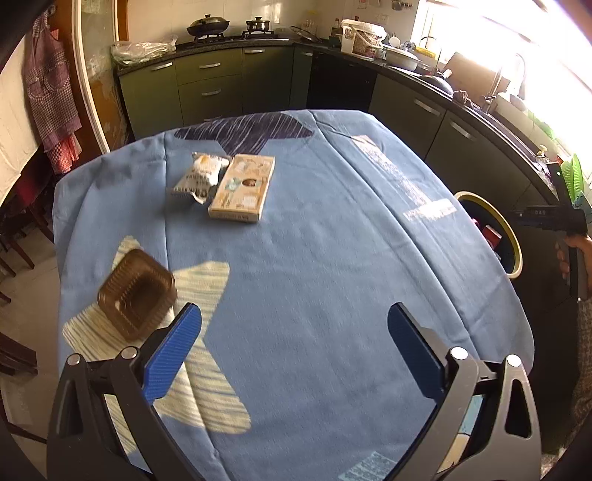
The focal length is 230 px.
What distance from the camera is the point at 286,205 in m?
0.260

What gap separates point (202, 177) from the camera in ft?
0.763

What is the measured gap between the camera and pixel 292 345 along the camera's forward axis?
0.171 metres

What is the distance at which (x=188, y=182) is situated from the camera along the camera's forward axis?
233 millimetres

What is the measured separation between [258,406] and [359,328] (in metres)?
0.108

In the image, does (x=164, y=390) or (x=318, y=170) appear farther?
(x=318, y=170)

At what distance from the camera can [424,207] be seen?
0.286m

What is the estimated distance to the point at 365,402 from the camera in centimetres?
14.5

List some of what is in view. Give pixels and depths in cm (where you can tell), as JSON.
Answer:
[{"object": "brown plastic tray", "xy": [137, 292], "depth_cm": 17.9}, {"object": "blue tablecloth", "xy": [315, 259], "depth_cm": 22.1}, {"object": "crumpled white wrapper", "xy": [198, 178], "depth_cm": 23.3}, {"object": "flat beige box", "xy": [244, 189], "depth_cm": 25.1}, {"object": "bin", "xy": [511, 237]}]

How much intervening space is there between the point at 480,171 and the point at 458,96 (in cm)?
30.5

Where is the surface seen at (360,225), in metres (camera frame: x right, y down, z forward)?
(0.076, -0.019, 0.251)

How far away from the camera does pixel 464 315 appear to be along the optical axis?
0.632 feet

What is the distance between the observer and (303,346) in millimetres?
172

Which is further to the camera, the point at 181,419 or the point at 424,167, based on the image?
the point at 424,167

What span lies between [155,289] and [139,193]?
0.155 metres

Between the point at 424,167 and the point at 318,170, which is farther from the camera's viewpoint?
the point at 424,167

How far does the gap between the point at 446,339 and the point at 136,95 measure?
6.070ft

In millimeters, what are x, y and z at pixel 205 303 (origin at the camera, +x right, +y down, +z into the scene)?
(-77, 53, 185)
